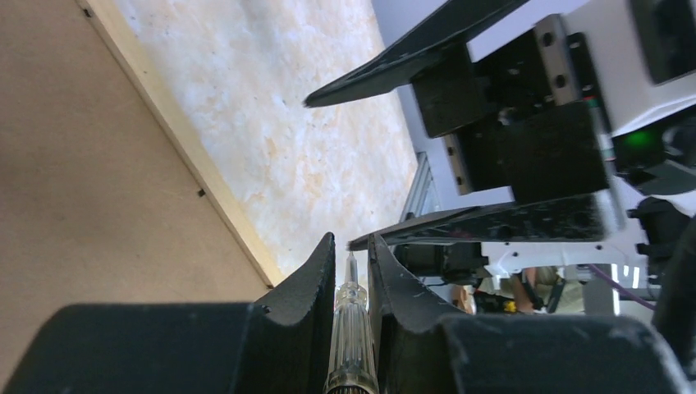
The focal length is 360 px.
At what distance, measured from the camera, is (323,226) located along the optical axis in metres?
0.419

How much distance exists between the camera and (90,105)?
0.196 metres

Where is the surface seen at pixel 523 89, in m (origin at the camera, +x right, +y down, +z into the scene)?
(0.089, -0.056, 0.184)

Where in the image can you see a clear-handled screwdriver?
(351, 328)

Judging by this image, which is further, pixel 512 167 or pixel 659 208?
pixel 659 208

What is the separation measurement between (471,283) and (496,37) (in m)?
0.455

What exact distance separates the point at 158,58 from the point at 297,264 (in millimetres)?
219

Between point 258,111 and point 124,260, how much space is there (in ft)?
0.595

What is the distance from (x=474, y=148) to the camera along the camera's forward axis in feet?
0.717

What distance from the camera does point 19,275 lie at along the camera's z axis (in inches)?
6.34

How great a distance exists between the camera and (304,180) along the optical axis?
1.287ft

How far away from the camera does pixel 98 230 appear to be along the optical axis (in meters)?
0.193

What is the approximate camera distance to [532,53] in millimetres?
173

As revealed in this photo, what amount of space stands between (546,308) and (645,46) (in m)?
1.667

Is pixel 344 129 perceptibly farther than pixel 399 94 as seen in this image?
No

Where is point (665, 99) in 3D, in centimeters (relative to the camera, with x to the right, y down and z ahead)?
(12.3, -3.8, 13.8)

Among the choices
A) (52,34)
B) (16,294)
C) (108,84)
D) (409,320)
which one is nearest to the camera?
(409,320)

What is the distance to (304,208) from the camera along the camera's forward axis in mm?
387
